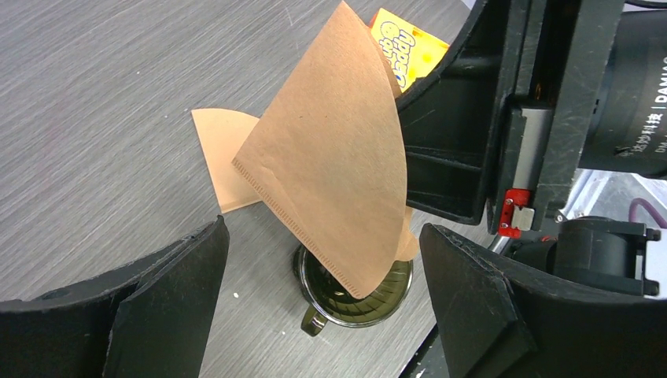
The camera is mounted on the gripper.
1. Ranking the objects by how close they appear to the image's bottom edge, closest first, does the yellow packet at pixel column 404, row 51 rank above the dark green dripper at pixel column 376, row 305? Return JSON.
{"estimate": "no"}
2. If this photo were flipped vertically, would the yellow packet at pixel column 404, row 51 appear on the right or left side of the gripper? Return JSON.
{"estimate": "right"}
